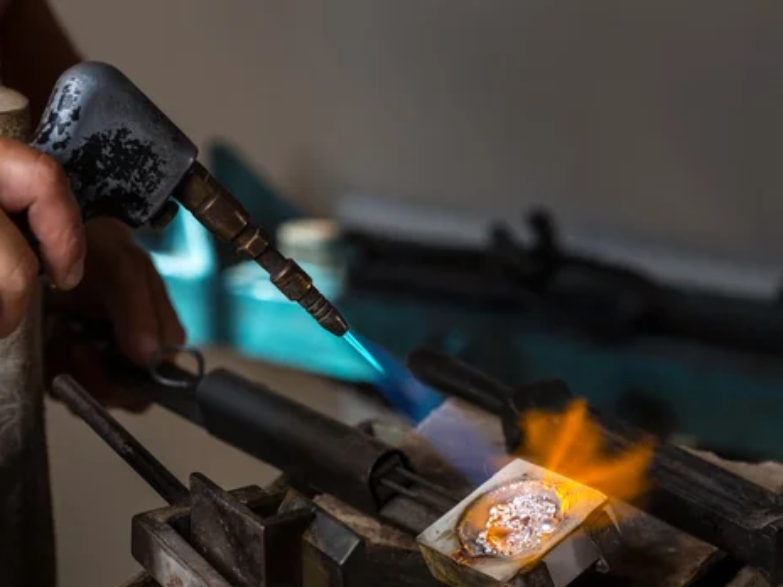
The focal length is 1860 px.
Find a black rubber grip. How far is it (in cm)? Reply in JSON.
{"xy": [95, 167], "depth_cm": 74.0}
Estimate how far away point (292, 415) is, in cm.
85.0
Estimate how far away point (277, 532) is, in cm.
67.4
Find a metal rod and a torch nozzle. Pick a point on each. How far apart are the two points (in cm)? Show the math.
Metal rod: at (120, 439), depth ≈ 80.4 cm
Torch nozzle: at (253, 245), depth ≈ 74.4 cm
Offset in the image plane ≈ 10.0 cm
Depth offset = 80.4 - 74.4 = 6.0 cm
Straight-line distance = sqrt(offset in the image plane^2 + depth offset^2) = sqrt(10.0^2 + 6.0^2) = 11.7 cm
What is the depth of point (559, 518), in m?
0.733
